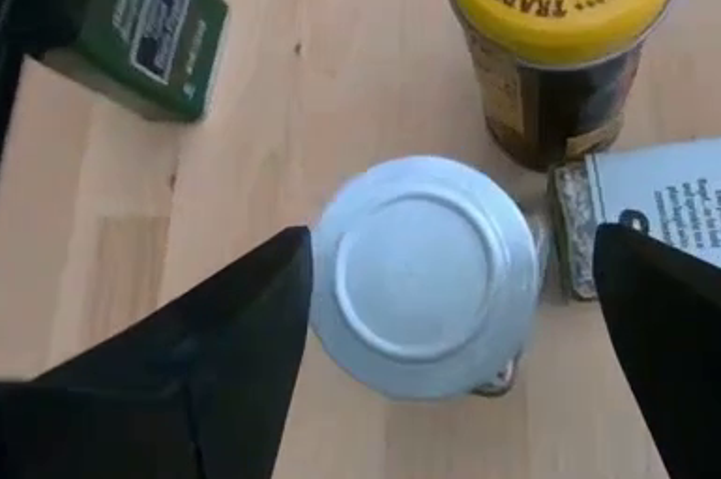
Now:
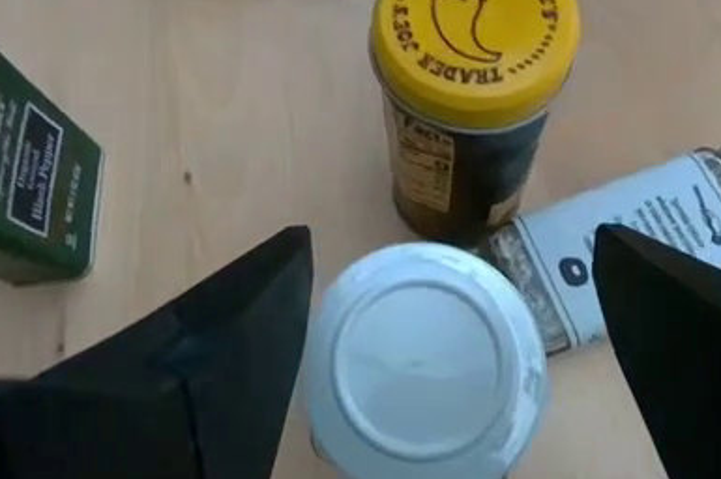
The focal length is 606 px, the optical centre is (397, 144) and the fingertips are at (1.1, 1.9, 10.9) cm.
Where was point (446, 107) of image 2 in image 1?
[502, 34]
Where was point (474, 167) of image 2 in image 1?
[541, 97]
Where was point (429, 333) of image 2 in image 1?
[428, 247]
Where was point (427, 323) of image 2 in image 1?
[428, 237]
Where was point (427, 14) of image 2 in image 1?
out of view
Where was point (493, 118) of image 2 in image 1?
[554, 54]
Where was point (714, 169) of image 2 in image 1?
out of view
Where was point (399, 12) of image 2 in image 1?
out of view
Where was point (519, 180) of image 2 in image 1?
[604, 117]
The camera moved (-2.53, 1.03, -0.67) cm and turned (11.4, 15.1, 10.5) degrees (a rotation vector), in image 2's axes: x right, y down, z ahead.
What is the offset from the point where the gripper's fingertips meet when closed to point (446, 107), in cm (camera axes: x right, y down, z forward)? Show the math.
In image 1: (502, 34)
Lens distortion: small
Corrected for the turn = (502, 34) rotated by (-11.4, -15.1, -10.5) degrees = (331, 154)
Disparity in x = 331 − 446 = -115 px
Pixels from centre = 331 − 397 = -66 px
Depth = (focal length × move right − pixels from centre × move ahead) ÷ disparity = (606 × (-2.53) − (-66) × (-0.67)) ÷ (-115) = (-1533.18 − 44.22) ÷ (-115) = -1577.4 ÷ (-115) = 13.7 cm
Right of the camera = (x − centre x) × depth ÷ focal length = (446 − 397) × 13.7 ÷ 606 = 1.1 cm
Down from the camera = (y − centre y) × depth ÷ focal length = (107 − 144) × 13.7 ÷ 606 = -0.8 cm
From the fingertips = (right, down, depth) − fingertips = (1.1, -0.8, 13.7) − (1.1, 1.9, 10.9) = (0.0, -2.7, 2.8) cm
Between the fingers? no
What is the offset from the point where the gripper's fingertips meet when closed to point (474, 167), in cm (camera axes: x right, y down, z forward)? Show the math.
In image 1: (541, 97)
Lens distortion: small
Corrected for the turn = (541, 97) rotated by (-11.4, -15.1, -10.5) degrees = (379, 207)
Disparity in x = 379 − 474 = -95 px
Pixels from centre = 379 − 397 = -18 px
Depth = (focal length × move right − pixels from centre × move ahead) ÷ disparity = (606 × (-2.53) − (-18) × (-0.67)) ÷ (-95) = (-1533.18 − 12.06) ÷ (-95) = -1545.24 ÷ (-95) = 16.3 cm
Right of the camera = (x − centre x) × depth ÷ focal length = (474 − 397) × 16.3 ÷ 606 = 2.1 cm
Down from the camera = (y − centre y) × depth ÷ focal length = (167 − 144) × 16.3 ÷ 606 = 0.6 cm
From the fingertips = (right, down, depth) − fingertips = (2.1, 0.6, 16.3) − (1.1, 1.9, 10.9) = (1.0, -1.3, 5.4) cm
Between the fingers? no
